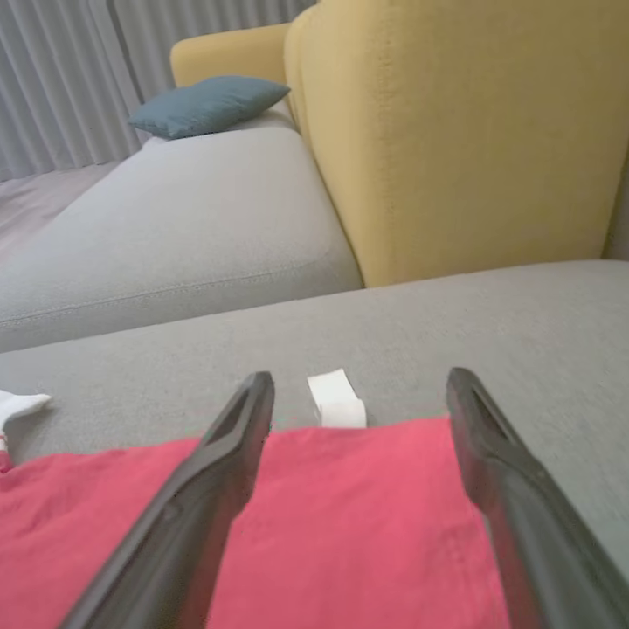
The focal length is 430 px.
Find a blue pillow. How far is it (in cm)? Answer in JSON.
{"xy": [196, 110], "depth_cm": 142.2}
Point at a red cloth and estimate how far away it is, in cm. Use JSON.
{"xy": [358, 551], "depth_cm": 18.5}
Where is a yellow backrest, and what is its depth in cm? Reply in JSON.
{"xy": [463, 99], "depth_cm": 41.8}
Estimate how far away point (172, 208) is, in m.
0.711
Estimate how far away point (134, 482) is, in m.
0.224
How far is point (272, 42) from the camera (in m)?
2.282
